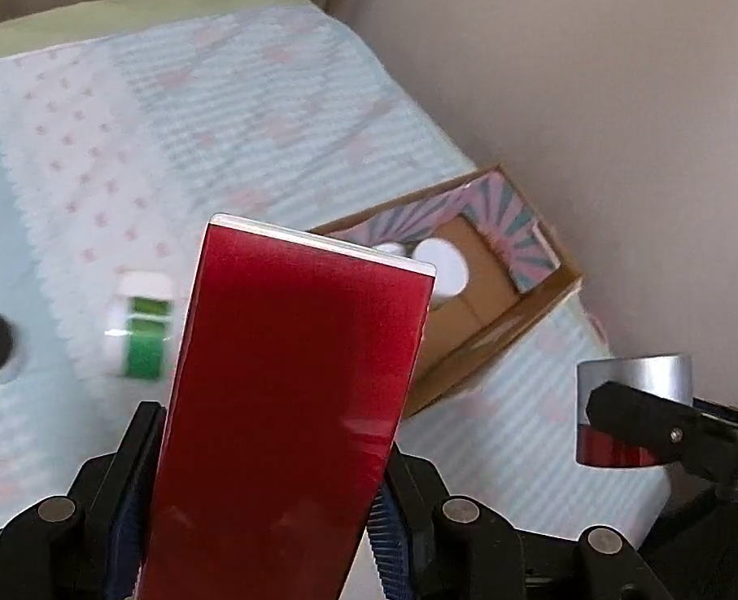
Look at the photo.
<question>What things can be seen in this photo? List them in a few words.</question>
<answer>Red box, cardboard box, white and green container, silver and red cylinder, patterned cloth, grippers, wall</answer>
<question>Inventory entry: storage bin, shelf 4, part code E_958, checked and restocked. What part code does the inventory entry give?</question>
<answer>The part code is E_958.</answer>
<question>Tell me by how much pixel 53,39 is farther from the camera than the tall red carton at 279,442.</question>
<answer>41.1 cm</answer>
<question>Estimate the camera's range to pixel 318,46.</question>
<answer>68.6 cm</answer>
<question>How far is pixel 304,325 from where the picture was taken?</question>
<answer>8.2 cm</answer>
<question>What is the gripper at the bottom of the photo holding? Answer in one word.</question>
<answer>Box</answer>
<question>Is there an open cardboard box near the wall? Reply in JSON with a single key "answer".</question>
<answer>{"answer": "yes"}</answer>
